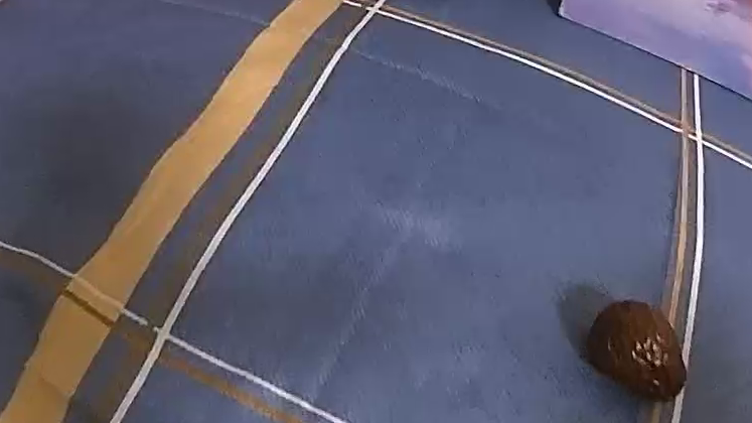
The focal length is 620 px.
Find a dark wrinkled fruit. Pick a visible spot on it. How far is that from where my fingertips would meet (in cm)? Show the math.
Where the fingertips would meet: at (406, 413), depth ≈ 13.1 cm
Dark wrinkled fruit: at (636, 351), depth ≈ 21.4 cm
Ahead = object depth − fingertip depth = 21.4 − 13.1 = 8.3 cm
Right of the fingertips ≈ 8.4 cm
Down from the fingertips ≈ 0.2 cm
Total distance = √(ahead² + right² + down²) = √(8.3² + 8.4² + 0.2²) = 11.8 cm
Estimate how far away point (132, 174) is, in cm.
25.0
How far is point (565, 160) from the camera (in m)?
0.29
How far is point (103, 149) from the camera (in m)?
0.25
